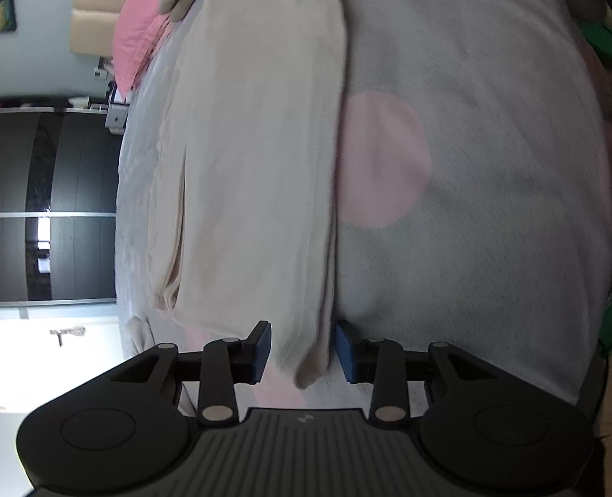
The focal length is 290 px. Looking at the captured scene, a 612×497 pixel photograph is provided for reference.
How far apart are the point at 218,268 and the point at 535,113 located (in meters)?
0.22

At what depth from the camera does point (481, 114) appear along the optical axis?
8.5cm

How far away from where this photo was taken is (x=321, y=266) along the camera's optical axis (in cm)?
14.4

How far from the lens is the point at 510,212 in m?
0.08

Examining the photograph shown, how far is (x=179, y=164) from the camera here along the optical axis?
1.048 feet

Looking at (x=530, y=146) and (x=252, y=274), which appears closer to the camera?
(x=530, y=146)

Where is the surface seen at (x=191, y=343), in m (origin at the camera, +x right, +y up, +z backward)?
(-0.127, -0.105, -0.297)

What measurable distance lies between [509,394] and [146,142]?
757 mm

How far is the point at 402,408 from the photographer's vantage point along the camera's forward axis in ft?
0.20

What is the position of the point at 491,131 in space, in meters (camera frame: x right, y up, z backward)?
(0.065, 0.042, -0.083)

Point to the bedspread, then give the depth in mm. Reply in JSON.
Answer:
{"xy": [481, 192], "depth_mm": 89}

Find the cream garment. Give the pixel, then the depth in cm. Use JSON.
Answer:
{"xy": [256, 172], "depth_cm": 19.3}

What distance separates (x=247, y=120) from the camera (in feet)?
0.67

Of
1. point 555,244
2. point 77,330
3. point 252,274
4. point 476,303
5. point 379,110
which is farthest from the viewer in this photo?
point 77,330

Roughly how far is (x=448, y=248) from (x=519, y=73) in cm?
7.3

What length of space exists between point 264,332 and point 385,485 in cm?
9.0

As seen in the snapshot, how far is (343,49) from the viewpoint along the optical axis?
0.13 m

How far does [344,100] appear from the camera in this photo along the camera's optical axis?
13.5cm

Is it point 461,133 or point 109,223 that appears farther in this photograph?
point 109,223
